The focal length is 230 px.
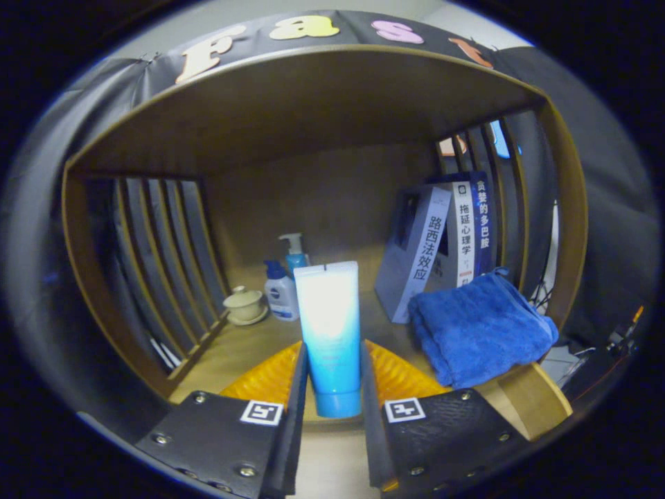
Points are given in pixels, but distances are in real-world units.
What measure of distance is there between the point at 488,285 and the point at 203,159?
50.6 centimetres

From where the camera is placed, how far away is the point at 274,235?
1.549 feet

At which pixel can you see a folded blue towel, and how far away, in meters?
[479,329], 0.214 meters

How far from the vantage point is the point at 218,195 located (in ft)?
1.46

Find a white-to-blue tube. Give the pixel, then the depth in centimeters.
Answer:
(330, 333), 12.1 centimeters

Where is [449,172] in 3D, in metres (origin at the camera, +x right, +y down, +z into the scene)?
(0.249, -0.193, 0.416)

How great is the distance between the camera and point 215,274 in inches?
17.87

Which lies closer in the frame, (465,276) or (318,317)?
(318,317)

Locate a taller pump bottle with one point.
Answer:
(295,253)

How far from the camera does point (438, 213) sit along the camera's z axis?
0.30 meters

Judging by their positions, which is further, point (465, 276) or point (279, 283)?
point (279, 283)

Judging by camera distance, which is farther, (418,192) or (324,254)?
(324,254)

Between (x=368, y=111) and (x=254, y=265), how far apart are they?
41.0 cm

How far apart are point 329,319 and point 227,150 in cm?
33.7

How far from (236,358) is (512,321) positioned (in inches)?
16.27

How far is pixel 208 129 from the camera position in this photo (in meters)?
0.20

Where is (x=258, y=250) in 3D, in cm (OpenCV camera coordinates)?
(-16.3, 0.2, 47.8)

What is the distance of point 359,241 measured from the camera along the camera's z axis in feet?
1.57

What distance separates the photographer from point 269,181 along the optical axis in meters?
0.44

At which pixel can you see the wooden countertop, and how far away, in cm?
[246,346], 34.2 cm

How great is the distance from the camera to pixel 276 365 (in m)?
0.10

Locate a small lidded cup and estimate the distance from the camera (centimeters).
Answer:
(244, 305), 40.0 centimeters
